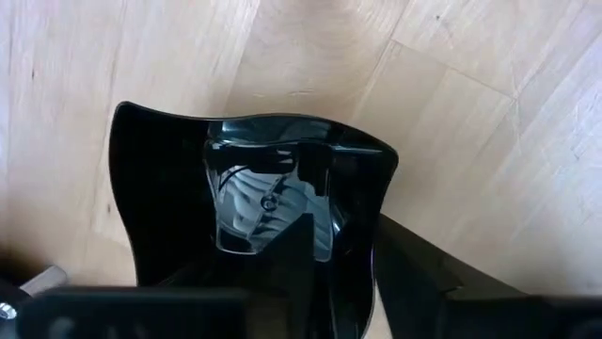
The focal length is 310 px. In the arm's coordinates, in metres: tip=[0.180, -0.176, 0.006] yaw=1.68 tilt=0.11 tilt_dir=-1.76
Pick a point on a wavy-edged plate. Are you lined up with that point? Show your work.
Wavy-edged plate: pixel (255, 207)
Spot straight below the gripper: (331, 225)
Gap right in the image ≈ -0.027 m
Gap up in the image ≈ 0.007 m
Image right, in the arm's axes = (cos(yaw), sin(yaw)) = (cos(1.68), sin(1.68)) = (-0.109, 0.994)
Image up, in the arm's axes = (-sin(yaw), cos(yaw)) = (-0.994, -0.109)
Move = gap right × image right + gap up × image up = -0.027 × (-0.109, 0.994) + 0.007 × (-0.994, -0.109) = (-0.004, -0.028) m
Target = tip + move = (0.180, -0.176) + (-0.004, -0.028) = (0.176, -0.204) m
Length of the move = √((-0.004)² + (-0.028)²) = 0.028 m
Lined up (within 0.02 m)? 0.028 ≥ 0.02, so no
